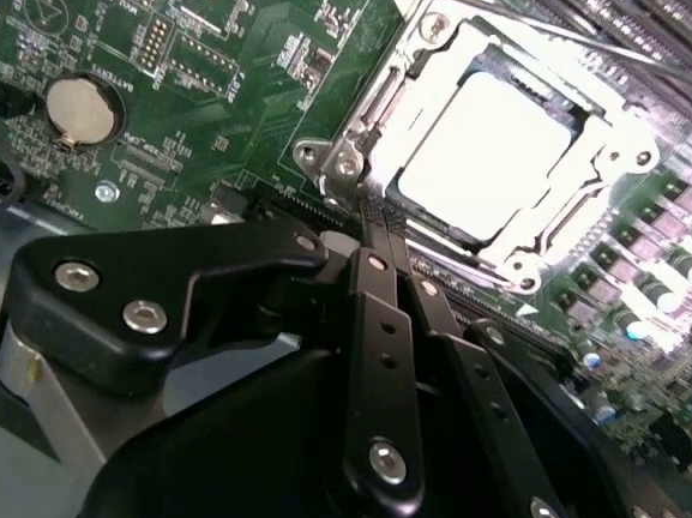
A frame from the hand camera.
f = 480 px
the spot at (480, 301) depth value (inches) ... 7.1
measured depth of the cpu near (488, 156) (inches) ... 5.8
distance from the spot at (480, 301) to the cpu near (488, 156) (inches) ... 2.3
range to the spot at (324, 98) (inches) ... 5.8
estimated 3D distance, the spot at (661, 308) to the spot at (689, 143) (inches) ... 2.3
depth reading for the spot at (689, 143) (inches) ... 6.1
